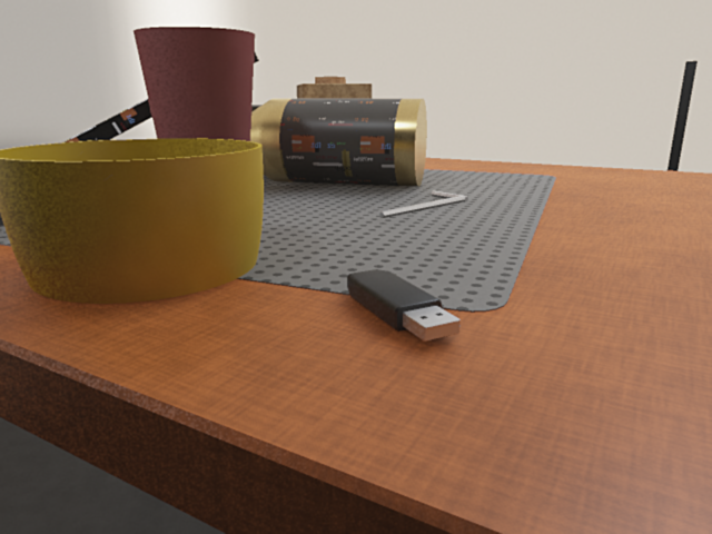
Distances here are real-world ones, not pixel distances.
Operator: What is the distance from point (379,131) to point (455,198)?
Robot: approx. 0.08 m
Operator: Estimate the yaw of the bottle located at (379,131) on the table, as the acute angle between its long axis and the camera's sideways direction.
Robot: approx. 15°
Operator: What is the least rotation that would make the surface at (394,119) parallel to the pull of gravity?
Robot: approx. 34°
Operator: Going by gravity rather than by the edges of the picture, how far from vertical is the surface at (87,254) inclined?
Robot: approx. 7°
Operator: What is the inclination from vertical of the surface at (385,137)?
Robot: approx. 11°
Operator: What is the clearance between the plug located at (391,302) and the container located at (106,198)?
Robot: approx. 0.04 m
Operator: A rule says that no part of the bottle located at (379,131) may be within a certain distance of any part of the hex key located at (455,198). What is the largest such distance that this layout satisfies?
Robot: approx. 0.02 m
